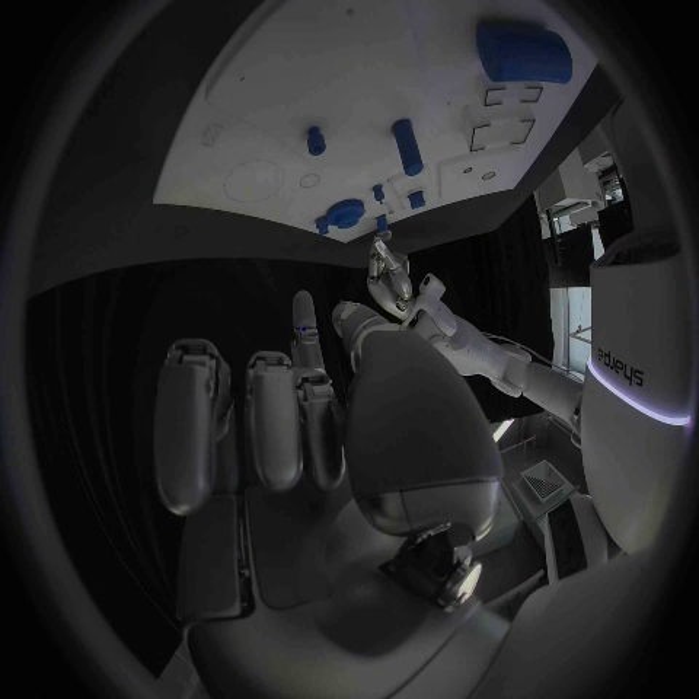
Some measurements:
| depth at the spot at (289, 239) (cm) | 34 |
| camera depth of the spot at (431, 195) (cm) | 27 |
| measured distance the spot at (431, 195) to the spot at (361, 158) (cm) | 19 |
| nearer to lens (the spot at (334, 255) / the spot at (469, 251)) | spot at (334, 255) |
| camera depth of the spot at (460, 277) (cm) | 126 |
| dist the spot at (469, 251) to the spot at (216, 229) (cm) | 160 |
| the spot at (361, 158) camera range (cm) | 15 |
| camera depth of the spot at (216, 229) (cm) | 21 |
